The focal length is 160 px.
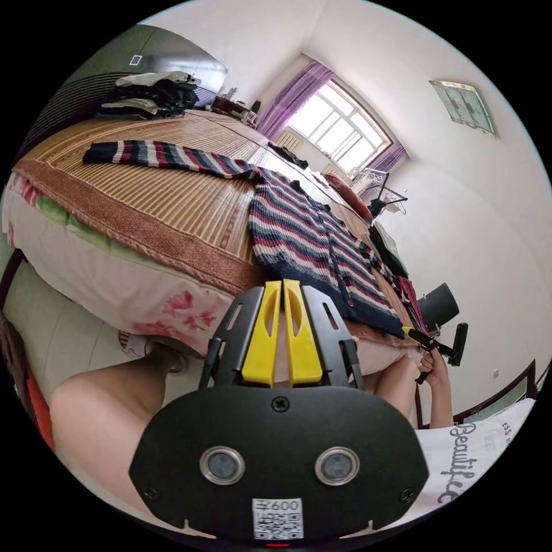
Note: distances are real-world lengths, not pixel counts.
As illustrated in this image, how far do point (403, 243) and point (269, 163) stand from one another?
12.318 feet

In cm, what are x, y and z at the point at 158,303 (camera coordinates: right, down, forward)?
(-17.5, 3.3, 19.7)

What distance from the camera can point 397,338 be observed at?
0.54 m

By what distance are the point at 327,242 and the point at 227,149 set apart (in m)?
0.59

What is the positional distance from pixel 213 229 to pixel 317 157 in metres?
4.87

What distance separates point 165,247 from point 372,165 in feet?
17.71

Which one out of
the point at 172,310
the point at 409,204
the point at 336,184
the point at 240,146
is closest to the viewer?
the point at 172,310

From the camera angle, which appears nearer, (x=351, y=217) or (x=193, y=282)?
(x=193, y=282)

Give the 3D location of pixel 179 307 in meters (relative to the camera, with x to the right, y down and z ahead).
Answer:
(-0.147, 0.040, 0.213)

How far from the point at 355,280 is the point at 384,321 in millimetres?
187

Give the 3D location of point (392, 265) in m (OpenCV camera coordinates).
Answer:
(0.817, -0.108, 0.983)

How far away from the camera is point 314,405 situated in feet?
0.15

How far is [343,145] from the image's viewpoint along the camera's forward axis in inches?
133.02

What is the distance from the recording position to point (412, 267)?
2.75 meters

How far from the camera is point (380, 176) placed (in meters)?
2.81

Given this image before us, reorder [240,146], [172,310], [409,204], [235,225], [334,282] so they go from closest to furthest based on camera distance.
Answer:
[172,310] < [235,225] < [334,282] < [240,146] < [409,204]

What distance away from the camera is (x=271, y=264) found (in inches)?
11.95

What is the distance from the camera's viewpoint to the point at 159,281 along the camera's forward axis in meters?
0.19

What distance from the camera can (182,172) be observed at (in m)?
0.31

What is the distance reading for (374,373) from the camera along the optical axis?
58.9 centimetres

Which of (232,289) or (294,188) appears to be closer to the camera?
(232,289)

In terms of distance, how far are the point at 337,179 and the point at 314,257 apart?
1833 mm

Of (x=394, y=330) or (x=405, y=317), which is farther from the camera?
(x=405, y=317)
